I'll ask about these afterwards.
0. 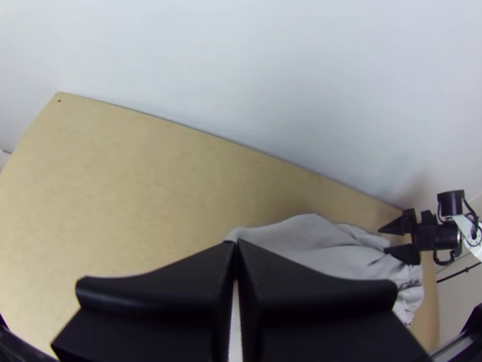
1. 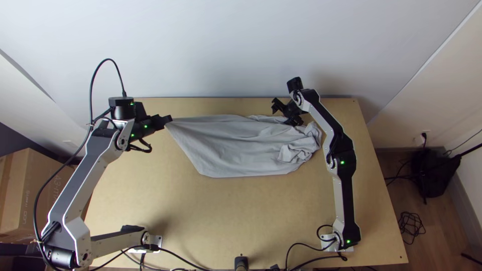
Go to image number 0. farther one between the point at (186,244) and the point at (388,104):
the point at (388,104)
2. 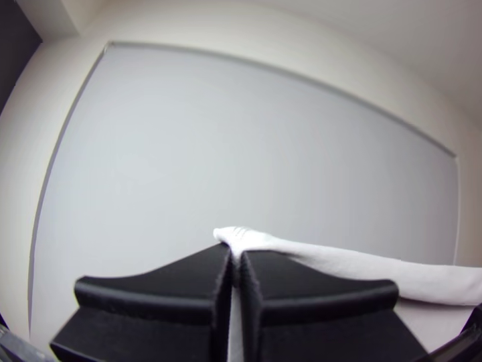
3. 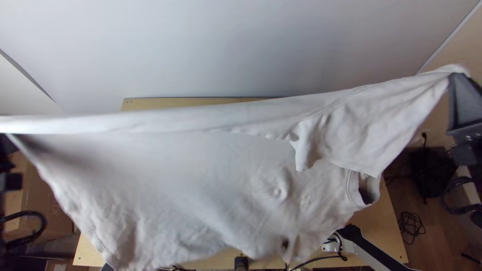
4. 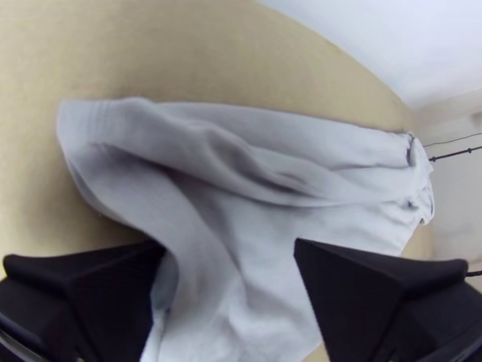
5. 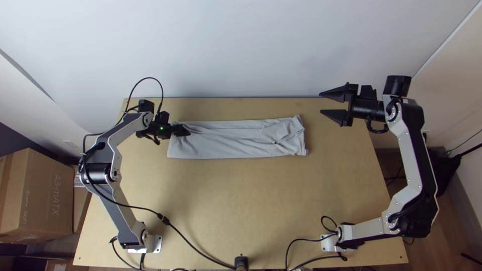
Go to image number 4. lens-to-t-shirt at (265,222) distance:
0.132 m
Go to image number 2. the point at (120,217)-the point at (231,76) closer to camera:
the point at (120,217)
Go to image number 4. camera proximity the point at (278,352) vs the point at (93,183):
the point at (93,183)
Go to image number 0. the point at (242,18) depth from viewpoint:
0.268 m
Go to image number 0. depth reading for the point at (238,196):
0.395 m
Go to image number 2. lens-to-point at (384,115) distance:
0.787 m
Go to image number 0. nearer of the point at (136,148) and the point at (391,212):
the point at (136,148)
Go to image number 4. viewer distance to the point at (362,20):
0.261 m
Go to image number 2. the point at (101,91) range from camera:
0.714 m
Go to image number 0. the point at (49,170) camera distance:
0.268 m
